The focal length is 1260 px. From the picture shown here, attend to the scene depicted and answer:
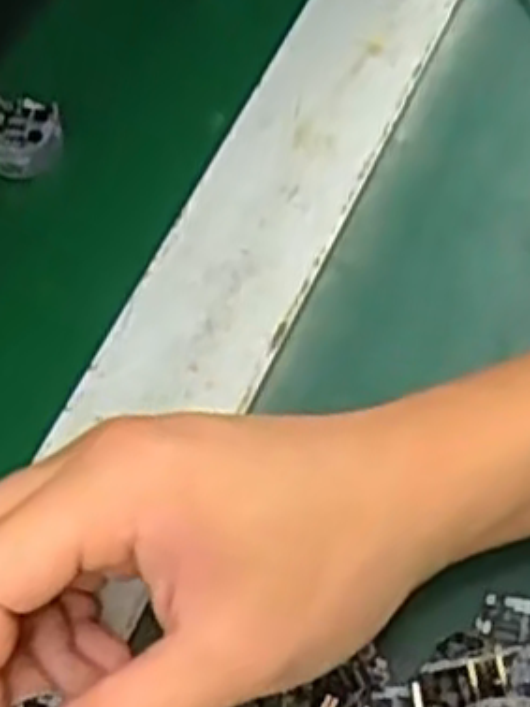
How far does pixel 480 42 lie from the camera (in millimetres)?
452

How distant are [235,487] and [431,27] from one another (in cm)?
23.0

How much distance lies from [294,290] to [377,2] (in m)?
0.126

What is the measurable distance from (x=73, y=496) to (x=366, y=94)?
0.696 feet

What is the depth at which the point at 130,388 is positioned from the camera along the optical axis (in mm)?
377

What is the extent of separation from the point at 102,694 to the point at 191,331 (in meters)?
0.135

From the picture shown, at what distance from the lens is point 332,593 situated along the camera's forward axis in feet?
0.934

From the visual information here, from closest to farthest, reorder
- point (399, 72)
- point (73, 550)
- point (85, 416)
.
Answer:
point (73, 550) < point (85, 416) < point (399, 72)

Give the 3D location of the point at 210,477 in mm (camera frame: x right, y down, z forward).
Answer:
(-12, 28, 280)

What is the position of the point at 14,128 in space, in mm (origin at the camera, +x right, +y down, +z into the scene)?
(-84, -76, 433)

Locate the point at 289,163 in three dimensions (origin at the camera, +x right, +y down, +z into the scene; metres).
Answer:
(0.008, -0.062, 0.414)

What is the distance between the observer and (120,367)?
379 mm

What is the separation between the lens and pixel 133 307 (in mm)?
388

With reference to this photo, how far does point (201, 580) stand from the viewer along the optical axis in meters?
0.277

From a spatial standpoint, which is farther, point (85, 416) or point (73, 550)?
point (85, 416)

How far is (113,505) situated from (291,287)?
0.137m

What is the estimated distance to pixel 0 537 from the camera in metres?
0.277

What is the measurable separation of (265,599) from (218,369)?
0.369 feet

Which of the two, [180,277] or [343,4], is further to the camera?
[343,4]

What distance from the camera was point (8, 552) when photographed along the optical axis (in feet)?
0.905

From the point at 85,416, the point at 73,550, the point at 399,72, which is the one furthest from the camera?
the point at 399,72

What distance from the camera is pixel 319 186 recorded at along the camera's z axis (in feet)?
1.346

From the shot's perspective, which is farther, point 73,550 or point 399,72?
point 399,72
